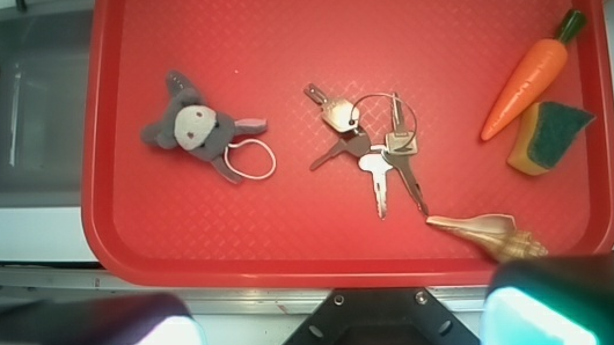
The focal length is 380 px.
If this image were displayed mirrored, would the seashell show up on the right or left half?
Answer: left
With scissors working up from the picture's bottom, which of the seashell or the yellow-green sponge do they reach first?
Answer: the seashell
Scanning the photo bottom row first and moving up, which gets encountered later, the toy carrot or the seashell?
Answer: the toy carrot
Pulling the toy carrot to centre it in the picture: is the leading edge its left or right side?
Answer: left
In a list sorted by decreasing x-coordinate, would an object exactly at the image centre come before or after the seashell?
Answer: after
